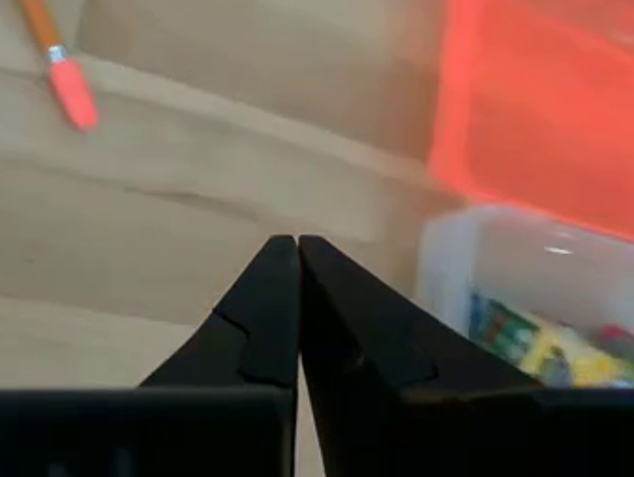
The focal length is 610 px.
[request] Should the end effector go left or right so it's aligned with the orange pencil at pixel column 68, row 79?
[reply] left
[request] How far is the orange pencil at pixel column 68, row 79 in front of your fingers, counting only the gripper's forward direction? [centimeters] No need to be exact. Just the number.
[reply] 13
